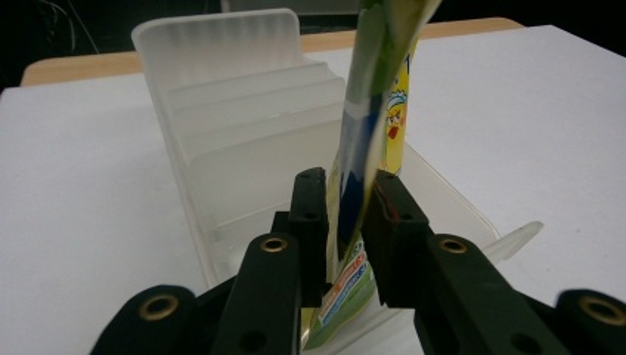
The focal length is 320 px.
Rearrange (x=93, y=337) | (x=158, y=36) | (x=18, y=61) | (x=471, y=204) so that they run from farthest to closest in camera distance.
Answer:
(x=18, y=61) > (x=471, y=204) > (x=158, y=36) > (x=93, y=337)

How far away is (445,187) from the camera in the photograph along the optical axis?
26.2 centimetres

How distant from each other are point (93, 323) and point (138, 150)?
0.457 ft

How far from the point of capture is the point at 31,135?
0.864 ft

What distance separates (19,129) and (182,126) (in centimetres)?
18.0

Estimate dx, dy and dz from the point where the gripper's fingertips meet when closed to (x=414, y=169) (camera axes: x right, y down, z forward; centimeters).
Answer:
(7.6, -1.5, 16.0)

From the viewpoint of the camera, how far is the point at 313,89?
0.235 m

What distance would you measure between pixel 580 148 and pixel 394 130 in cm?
28.3

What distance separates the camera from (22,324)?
0.542 ft

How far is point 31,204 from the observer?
21.6 cm

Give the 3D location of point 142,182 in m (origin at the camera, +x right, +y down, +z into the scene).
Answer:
(-0.128, 0.004, 0.239)

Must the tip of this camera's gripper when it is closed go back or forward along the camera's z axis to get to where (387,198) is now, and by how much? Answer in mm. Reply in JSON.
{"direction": "back", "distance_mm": 27}

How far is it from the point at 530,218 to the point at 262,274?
0.843ft

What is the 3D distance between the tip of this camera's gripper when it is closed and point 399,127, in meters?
0.058

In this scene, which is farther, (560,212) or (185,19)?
(560,212)

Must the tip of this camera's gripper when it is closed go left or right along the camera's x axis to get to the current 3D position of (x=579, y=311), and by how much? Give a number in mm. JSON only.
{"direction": "right", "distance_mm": 36}

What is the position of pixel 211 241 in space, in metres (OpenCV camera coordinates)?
(-0.064, 0.041, 0.203)

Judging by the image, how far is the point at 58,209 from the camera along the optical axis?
215mm

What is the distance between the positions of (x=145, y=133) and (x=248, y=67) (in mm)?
107

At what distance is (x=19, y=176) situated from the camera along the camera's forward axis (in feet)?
0.760

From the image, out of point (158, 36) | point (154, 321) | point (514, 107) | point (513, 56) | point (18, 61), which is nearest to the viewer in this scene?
point (154, 321)

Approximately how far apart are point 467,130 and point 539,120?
0.096 m

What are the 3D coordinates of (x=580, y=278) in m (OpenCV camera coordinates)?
(0.180, 0.068, 0.213)

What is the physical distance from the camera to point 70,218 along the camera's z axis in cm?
21.2

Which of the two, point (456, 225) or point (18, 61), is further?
point (18, 61)

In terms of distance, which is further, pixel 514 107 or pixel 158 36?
pixel 514 107

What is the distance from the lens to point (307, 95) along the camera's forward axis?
0.759 feet
